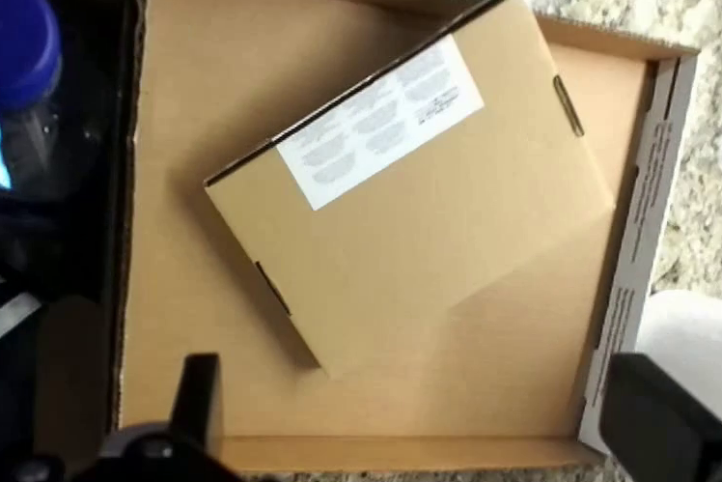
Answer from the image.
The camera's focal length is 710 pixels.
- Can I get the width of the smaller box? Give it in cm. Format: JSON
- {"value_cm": 22.0}
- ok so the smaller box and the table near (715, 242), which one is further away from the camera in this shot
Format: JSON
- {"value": "table"}
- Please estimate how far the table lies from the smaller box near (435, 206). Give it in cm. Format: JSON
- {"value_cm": 30.6}
